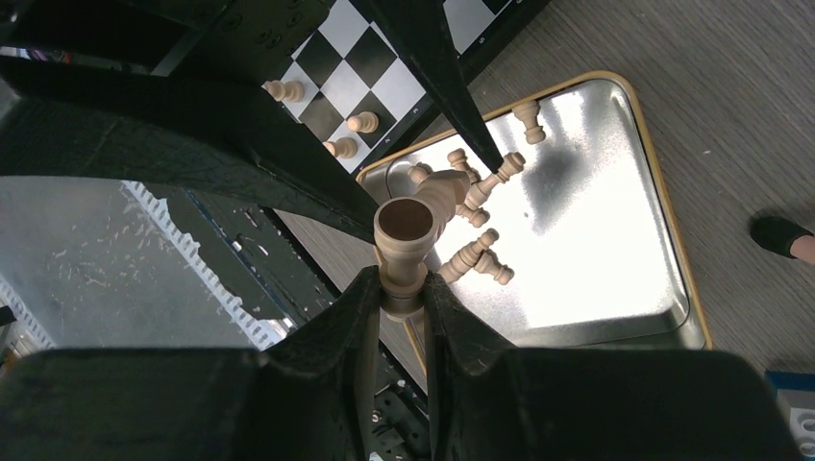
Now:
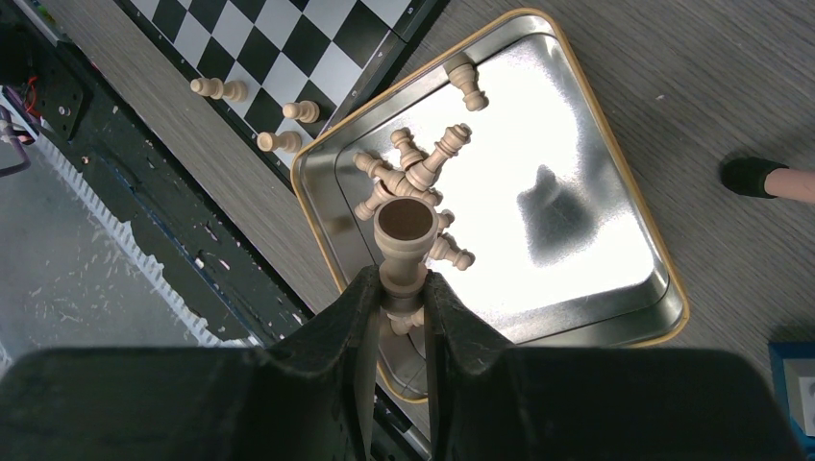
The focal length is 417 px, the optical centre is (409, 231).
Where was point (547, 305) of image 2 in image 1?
[575, 322]
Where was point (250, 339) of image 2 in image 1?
[285, 320]
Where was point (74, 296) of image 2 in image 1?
[102, 262]
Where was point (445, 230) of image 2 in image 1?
[490, 246]
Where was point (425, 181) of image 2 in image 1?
[476, 202]
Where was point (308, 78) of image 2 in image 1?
[370, 89]
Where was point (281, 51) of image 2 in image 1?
[343, 59]
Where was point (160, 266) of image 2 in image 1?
[196, 244]
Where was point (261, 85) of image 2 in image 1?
[320, 89]
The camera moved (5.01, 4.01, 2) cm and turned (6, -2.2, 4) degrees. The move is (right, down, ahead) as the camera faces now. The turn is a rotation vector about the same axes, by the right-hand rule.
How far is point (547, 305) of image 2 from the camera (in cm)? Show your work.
Same point in image 1: (575, 322)
Lens distortion: small
Without the rotation = (575, 322) rotated by (-6, 2.2, -4) degrees = (607, 358)
Disparity in x = 607 - 547 = 60 px
Pixels from centre = 607 - 409 = 198 px
Depth = (focal length * move right - pixels from centre * move ahead) / disparity = (417 * 5.01 - 198 * 2) / 60 = (2089.17 - 396) / 60 = 1693.17 / 60 = 28.2 cm
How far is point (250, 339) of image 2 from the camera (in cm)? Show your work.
Same point in image 1: (285, 320)
Lens distortion: small
Without the rotation = (285, 320) rotated by (-6, 2.2, -4) degrees = (307, 374)
Disparity in x = 307 - 250 = 57 px
Pixels from centre = 307 - 409 = -102 px
Depth = (focal length * move right - pixels from centre * move ahead) / disparity = (417 * 5.01 - (-102) * 2) / 57 = (2089.17 - (-204)) / 57 = 2293.17 / 57 = 40.2 cm
